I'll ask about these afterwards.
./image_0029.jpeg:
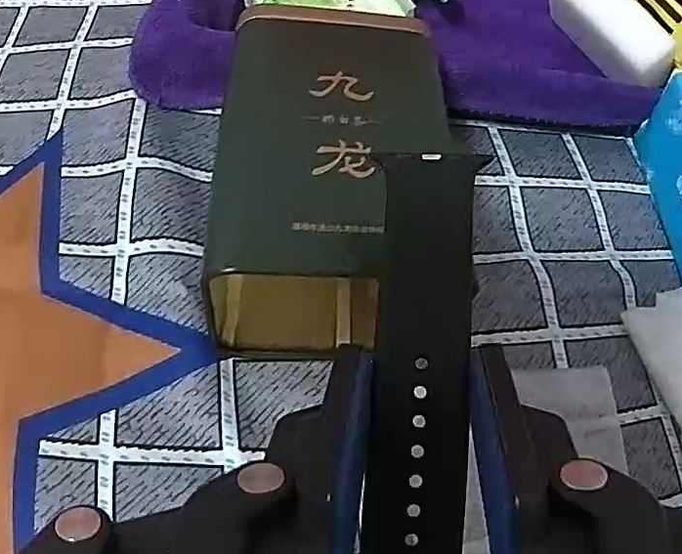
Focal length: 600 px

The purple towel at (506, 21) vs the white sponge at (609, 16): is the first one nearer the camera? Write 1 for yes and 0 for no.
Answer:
0
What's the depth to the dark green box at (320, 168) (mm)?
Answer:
178
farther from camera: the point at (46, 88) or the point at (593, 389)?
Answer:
point at (46, 88)
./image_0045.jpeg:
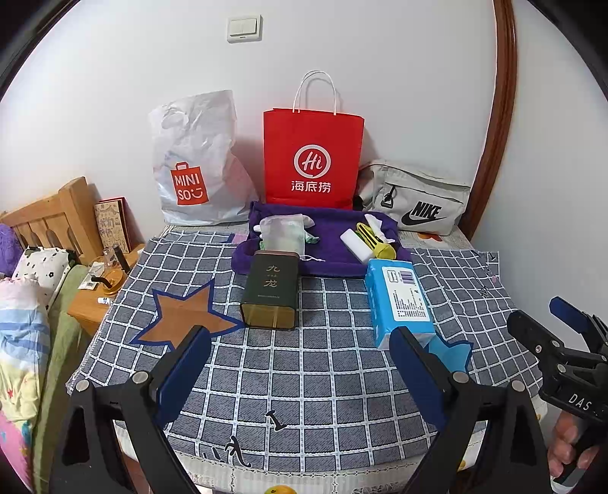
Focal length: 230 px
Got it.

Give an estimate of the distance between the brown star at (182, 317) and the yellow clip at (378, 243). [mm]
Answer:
384
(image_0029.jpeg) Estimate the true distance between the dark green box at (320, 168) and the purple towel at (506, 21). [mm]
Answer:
216
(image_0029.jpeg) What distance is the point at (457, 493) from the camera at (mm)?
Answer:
111
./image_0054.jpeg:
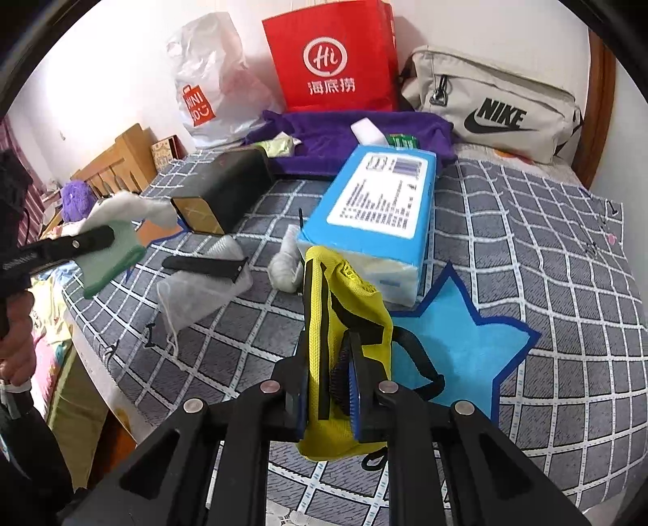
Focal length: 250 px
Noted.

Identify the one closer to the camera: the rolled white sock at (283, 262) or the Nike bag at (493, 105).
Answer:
rolled white sock
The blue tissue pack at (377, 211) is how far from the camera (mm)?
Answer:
178
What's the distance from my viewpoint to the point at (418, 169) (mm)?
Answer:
204
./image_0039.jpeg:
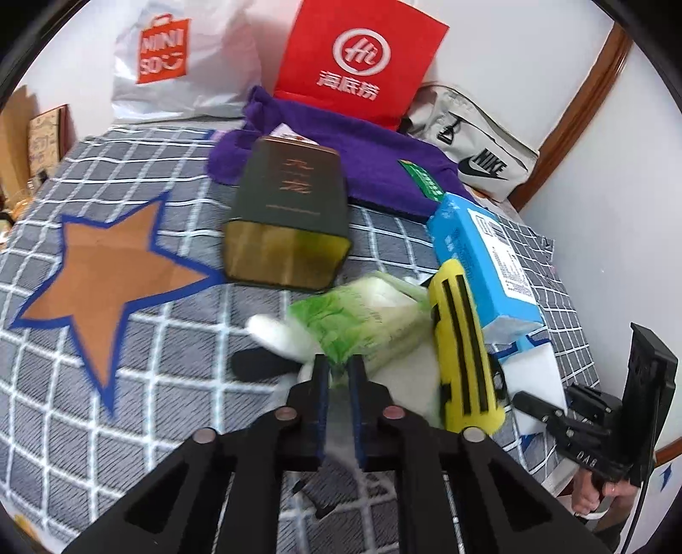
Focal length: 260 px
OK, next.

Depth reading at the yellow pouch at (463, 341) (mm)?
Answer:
132
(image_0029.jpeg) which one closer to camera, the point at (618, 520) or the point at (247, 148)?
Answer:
point at (618, 520)
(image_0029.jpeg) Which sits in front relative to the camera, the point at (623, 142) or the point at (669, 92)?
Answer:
point at (669, 92)
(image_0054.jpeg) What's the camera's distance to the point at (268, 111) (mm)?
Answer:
415
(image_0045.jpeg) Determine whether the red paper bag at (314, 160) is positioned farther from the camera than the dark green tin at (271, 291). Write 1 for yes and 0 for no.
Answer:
1
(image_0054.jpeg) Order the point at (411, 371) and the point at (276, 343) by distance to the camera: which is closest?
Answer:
point at (411, 371)
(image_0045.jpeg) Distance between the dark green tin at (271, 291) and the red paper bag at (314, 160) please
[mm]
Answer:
337
